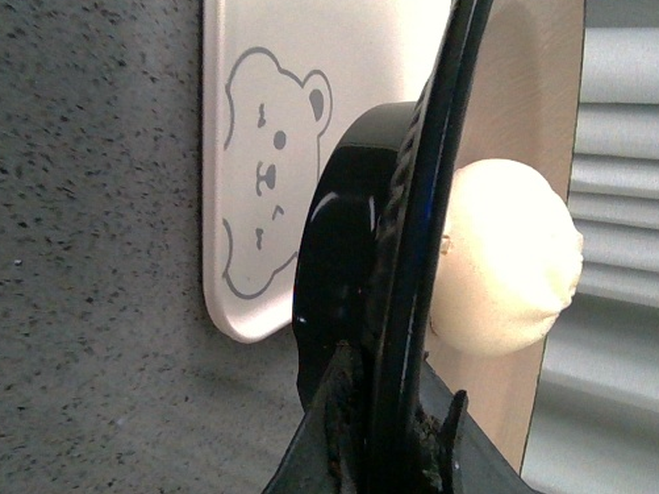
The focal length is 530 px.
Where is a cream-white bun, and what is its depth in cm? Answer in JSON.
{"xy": [511, 253], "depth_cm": 13.0}
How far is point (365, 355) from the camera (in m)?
0.087
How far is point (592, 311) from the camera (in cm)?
43.3
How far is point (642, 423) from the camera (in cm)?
42.6
